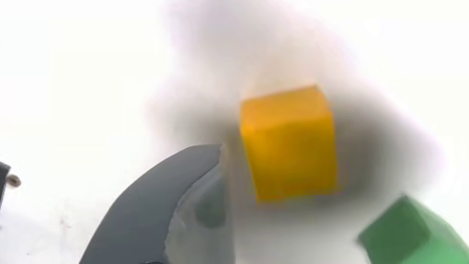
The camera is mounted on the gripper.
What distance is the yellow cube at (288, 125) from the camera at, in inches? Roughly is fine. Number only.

6

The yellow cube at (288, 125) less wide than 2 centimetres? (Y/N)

N

